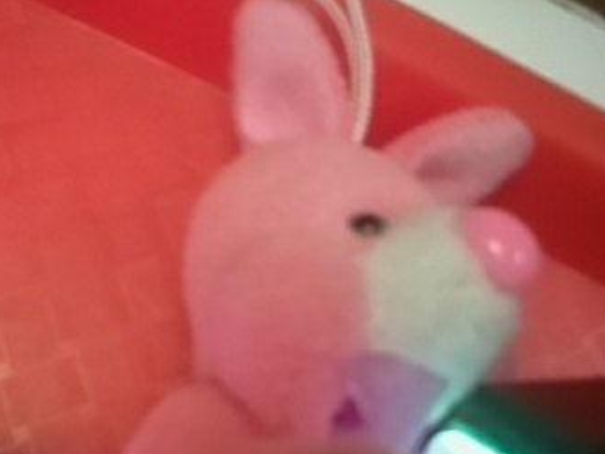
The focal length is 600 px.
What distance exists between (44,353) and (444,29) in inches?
2.61

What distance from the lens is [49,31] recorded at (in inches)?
3.26

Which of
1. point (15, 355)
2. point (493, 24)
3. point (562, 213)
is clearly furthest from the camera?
point (493, 24)

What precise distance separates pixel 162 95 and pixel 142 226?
20 mm

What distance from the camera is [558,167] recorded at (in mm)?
85

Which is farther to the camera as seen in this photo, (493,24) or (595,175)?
(493,24)

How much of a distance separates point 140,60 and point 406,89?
0.122 ft

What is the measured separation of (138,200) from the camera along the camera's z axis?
7.8 centimetres

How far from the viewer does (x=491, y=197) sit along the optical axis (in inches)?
3.46

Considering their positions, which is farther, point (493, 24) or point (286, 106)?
point (493, 24)

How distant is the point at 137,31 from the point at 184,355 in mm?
46

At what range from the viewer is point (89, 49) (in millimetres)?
84

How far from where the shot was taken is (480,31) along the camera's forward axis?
11.6cm

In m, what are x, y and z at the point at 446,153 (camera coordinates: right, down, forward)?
(0.018, -0.009, 0.079)

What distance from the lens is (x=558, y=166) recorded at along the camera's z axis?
0.084 meters

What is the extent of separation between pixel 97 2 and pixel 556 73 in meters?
0.084

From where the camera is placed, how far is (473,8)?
117 mm

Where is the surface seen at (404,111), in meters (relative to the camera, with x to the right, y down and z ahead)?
(0.014, -0.015, 0.083)

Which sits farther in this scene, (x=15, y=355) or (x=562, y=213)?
(x=562, y=213)

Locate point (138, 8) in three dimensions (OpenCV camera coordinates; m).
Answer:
(-0.022, -0.031, 0.082)

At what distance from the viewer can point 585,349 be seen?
91 mm

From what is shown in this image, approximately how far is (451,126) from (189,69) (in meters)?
0.037

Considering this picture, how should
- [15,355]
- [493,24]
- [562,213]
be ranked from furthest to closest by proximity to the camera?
[493,24], [562,213], [15,355]
